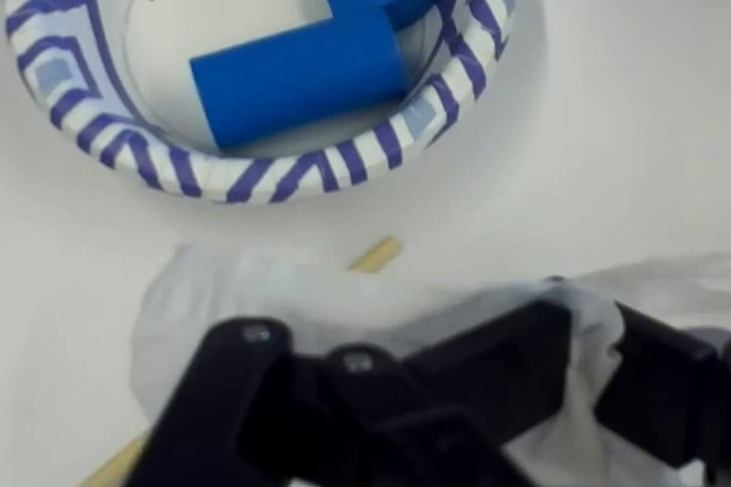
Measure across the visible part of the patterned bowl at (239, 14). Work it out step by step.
Actual size ≈ 14.7 cm
Edges: (6, 14), (511, 14)
Apparent size = 511 − 6 = 505 px
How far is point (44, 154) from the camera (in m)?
0.257
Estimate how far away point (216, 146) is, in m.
0.257
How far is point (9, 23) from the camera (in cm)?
23.4
